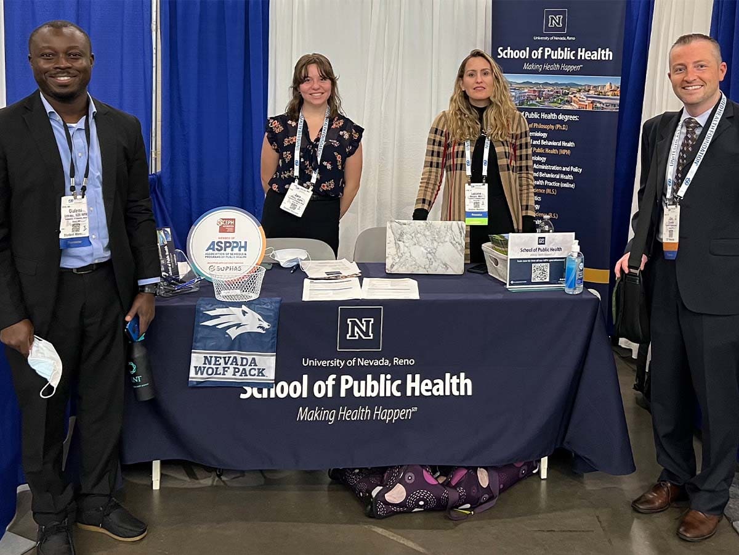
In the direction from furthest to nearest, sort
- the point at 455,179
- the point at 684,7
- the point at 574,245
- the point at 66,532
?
1. the point at 684,7
2. the point at 455,179
3. the point at 574,245
4. the point at 66,532

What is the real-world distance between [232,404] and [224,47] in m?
2.58

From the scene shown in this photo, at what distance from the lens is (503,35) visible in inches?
181

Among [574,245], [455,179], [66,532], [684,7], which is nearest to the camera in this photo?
[66,532]

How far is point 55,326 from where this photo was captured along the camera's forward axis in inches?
86.7

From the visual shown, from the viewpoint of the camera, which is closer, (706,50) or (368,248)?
(706,50)

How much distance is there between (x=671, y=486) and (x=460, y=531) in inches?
31.5

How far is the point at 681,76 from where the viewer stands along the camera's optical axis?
7.82 feet

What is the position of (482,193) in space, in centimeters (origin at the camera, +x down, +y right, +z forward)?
(-38, 51, 338)

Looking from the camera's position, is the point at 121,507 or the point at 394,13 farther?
the point at 394,13

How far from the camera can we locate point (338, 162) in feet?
11.7

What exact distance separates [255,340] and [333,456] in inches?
20.0

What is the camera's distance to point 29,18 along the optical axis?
4000 mm

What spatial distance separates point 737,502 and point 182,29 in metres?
3.68

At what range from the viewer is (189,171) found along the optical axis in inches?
175

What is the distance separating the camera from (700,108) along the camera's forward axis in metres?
2.41

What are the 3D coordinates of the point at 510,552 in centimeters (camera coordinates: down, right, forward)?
(88, 45, 237)

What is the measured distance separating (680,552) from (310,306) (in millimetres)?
1445

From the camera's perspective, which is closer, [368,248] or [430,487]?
[430,487]

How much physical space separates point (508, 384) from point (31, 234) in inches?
64.3

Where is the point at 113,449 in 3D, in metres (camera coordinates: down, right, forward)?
(0.56, -0.84, 2.43)

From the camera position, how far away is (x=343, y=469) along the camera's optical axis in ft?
9.08

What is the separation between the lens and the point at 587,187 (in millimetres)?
4691
